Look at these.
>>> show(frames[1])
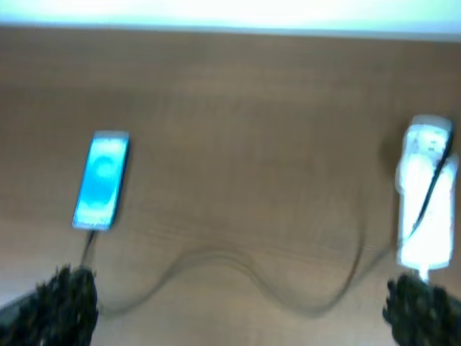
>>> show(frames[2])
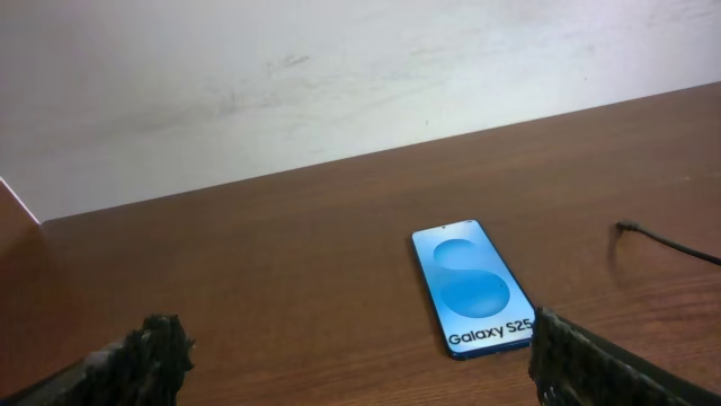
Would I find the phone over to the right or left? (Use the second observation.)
right
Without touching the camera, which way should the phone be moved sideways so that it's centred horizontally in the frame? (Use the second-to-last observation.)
right
